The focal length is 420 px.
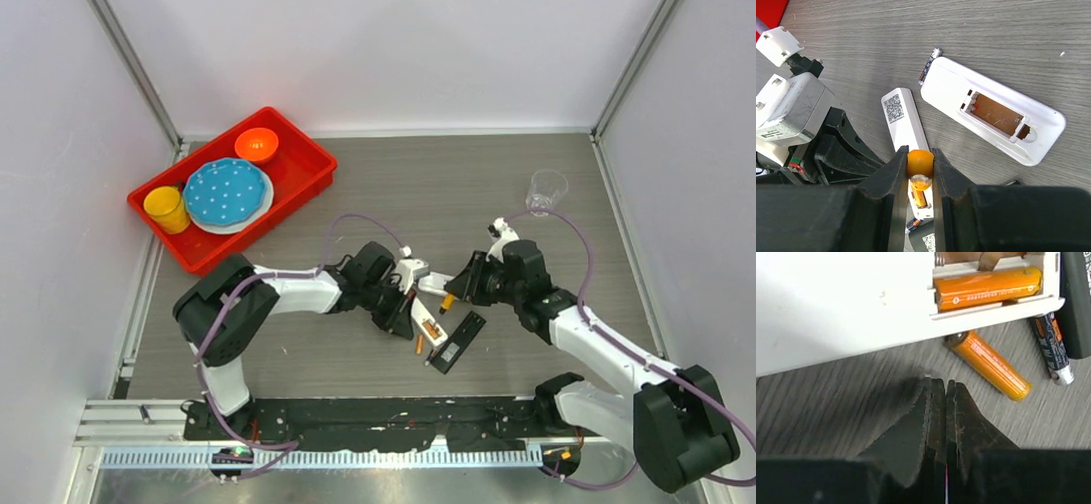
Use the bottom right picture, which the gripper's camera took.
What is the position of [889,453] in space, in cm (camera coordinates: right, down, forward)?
(-0.6, 1.4, 8.2)

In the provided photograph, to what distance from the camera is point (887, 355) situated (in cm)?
14.2

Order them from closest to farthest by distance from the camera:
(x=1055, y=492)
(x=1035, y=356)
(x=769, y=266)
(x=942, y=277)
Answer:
(x=1055, y=492) < (x=769, y=266) < (x=942, y=277) < (x=1035, y=356)

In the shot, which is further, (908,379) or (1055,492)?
(908,379)

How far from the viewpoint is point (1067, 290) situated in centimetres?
16.4

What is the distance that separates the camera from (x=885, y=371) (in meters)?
0.143

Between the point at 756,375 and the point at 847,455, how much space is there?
52 mm

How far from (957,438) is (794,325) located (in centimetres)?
4.8

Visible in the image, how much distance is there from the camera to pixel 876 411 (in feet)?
0.477

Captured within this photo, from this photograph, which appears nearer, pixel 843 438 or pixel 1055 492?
pixel 1055 492

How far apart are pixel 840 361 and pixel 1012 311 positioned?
0.059 m

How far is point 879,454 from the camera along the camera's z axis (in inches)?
3.24

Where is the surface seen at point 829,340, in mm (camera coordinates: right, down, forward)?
(-24, -10, 108)

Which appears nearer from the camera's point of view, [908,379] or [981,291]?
[981,291]

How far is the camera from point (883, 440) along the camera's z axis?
9.1 centimetres

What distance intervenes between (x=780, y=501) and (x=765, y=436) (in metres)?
0.101

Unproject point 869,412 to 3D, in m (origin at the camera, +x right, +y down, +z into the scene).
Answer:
(-0.018, 0.011, 0.144)

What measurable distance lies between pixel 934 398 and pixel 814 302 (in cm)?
4.2

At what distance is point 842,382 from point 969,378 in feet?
0.171

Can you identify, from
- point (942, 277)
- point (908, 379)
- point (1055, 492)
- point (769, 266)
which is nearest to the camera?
point (1055, 492)

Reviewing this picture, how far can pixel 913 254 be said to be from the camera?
11.4cm

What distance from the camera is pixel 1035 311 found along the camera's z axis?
0.471 feet

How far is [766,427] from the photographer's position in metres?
0.127
